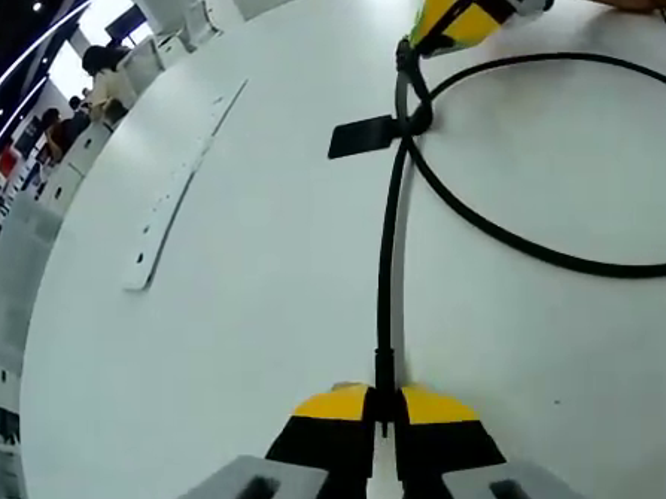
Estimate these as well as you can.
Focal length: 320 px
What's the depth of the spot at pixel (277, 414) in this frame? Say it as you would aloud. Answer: One hundred forty-two millimetres.
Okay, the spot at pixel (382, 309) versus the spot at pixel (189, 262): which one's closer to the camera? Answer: The spot at pixel (382, 309).
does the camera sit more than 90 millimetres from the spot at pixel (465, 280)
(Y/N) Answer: Y.
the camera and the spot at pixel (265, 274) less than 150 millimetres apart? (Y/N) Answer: N.
